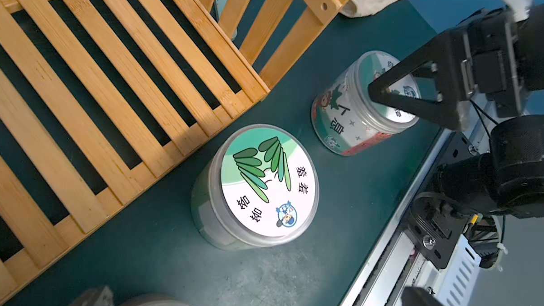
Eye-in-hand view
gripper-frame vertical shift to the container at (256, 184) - 1.7 in down
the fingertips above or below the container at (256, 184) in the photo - below
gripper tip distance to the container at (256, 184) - 4.6 in
